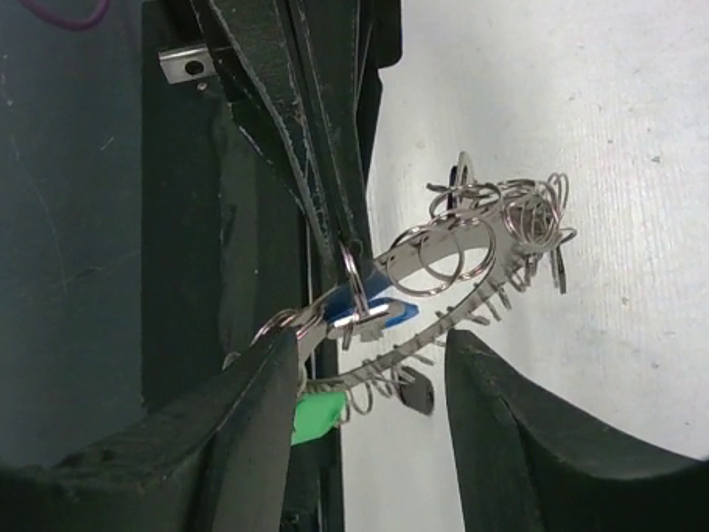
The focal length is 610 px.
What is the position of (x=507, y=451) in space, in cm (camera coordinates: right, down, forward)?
(2.0, 2.5, 8.1)

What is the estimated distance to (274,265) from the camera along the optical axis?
0.456 meters

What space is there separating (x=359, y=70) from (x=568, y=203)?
271 millimetres

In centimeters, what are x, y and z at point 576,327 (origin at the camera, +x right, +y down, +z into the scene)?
(14.3, 3.9, 38.8)

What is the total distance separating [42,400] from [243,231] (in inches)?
8.54

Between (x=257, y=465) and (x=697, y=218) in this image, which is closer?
(x=257, y=465)

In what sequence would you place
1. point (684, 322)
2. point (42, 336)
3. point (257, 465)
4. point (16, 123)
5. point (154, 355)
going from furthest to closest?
1. point (16, 123)
2. point (42, 336)
3. point (154, 355)
4. point (684, 322)
5. point (257, 465)

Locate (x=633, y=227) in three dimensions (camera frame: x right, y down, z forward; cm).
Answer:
(18.0, -2.5, 38.5)

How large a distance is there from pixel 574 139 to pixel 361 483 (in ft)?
0.896

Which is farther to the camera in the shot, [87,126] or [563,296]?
[87,126]

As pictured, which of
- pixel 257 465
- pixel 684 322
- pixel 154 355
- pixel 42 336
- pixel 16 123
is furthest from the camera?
pixel 16 123

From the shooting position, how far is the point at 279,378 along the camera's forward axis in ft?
0.408

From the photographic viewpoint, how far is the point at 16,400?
0.507 meters

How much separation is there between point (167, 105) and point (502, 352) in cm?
32.9

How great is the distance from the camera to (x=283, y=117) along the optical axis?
0.151m

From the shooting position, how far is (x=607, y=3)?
0.409 m

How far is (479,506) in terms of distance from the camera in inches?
4.05

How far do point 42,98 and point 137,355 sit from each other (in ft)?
0.811

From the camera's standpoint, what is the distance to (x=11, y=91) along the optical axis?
55.4 centimetres

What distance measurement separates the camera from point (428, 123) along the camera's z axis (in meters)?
0.436

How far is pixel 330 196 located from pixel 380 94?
0.060 meters

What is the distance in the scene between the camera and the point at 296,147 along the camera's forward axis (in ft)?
0.501
